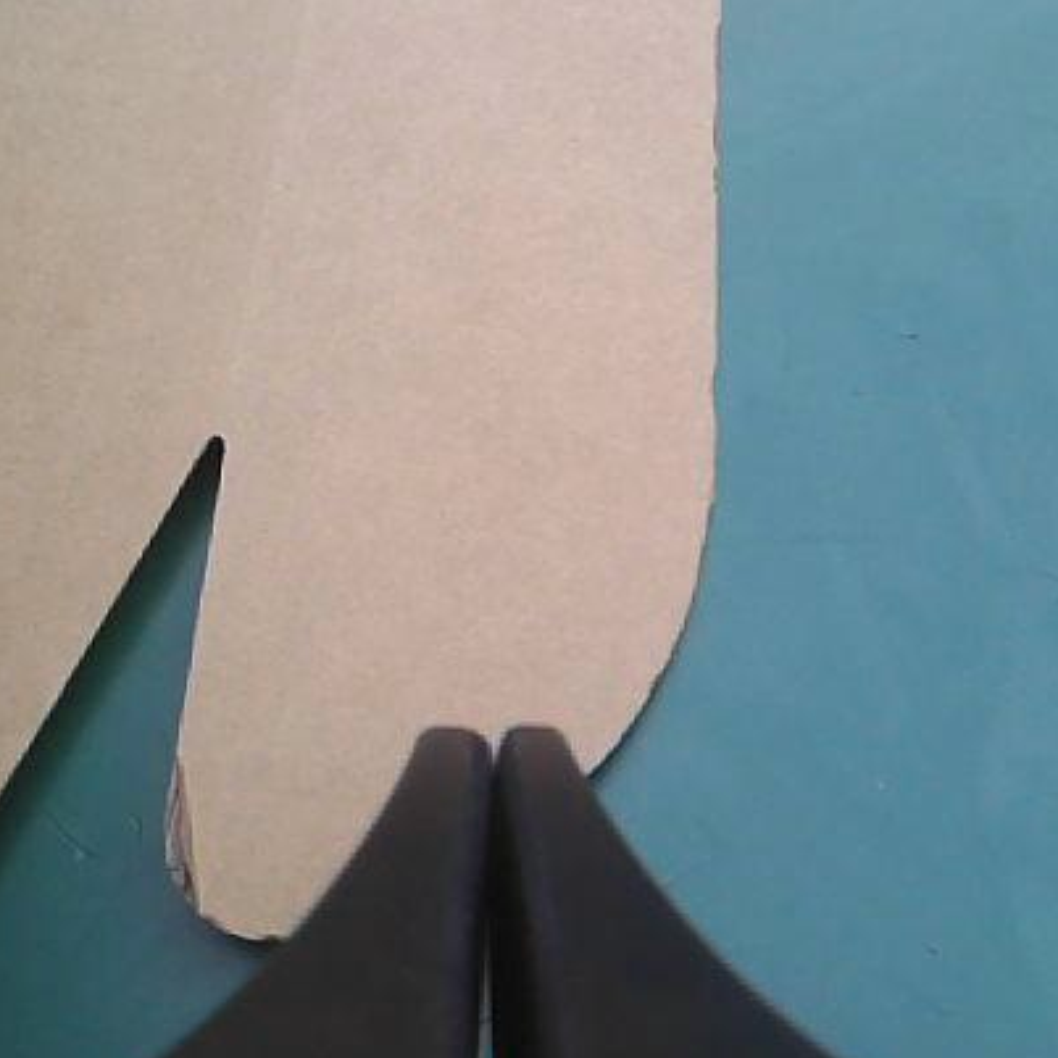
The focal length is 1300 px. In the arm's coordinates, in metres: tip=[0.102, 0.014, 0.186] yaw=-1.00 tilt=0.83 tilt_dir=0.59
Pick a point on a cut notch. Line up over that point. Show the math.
Cut notch: pixel (175, 606)
Going straight down, the gripper lands at: (488, 963)
Error right in the picture: about -0.061 m
Error up in the picture: about 0.063 m
Picture right, in the arm's axes = (cos(yaw), sin(yaw)) = (cos(-1.00), sin(-1.00)) = (0.540, -0.841)
Picture up, in the arm's axes = (-sin(yaw), cos(yaw)) = (0.841, 0.540)
Move = error right * picture right + error up * picture up = -0.061 * (0.540, -0.841) + 0.063 * (0.841, 0.540) = (0.020, 0.085) m
New position = tip + move = (0.102, 0.014) + (0.020, 0.085) = (0.122, 0.099) m
Length of the move = sqrt(0.020^2 + 0.085^2) = 0.087 m
Lined up before moving (within 0.02 m)? 0.087 >= 0.02, so no
